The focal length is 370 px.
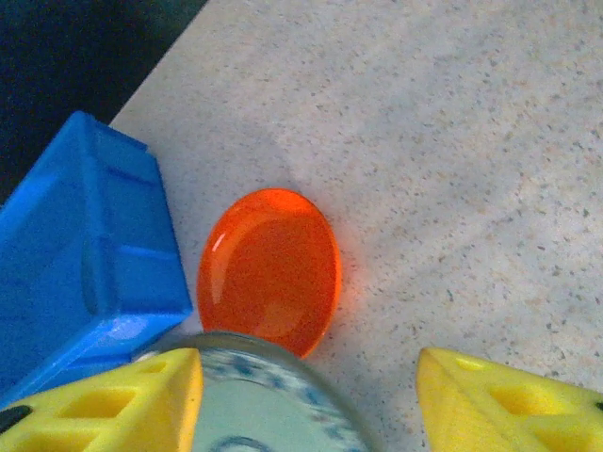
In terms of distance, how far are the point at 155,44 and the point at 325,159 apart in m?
0.327

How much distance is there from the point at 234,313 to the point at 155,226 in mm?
133

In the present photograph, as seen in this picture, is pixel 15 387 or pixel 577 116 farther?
pixel 15 387

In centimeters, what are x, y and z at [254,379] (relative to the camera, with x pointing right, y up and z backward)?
(-2.1, -6.4, -15.8)

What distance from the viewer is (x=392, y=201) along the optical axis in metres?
0.268

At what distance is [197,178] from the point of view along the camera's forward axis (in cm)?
40.2

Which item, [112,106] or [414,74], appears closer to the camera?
[414,74]

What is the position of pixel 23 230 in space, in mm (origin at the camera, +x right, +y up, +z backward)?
(-370, -1, -482)

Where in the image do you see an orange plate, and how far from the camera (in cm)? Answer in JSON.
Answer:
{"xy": [270, 268], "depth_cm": 31.5}

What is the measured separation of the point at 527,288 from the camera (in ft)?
0.690

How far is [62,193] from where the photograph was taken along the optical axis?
1.495 feet

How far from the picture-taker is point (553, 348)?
0.649 feet

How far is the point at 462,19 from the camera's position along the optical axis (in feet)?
0.866

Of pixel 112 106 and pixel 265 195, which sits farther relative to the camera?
pixel 112 106

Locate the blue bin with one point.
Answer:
(85, 245)

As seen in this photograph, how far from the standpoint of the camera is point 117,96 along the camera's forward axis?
51.6 centimetres

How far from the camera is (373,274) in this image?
26.6 centimetres

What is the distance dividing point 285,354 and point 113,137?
35.9 centimetres

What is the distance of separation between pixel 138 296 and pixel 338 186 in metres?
0.194
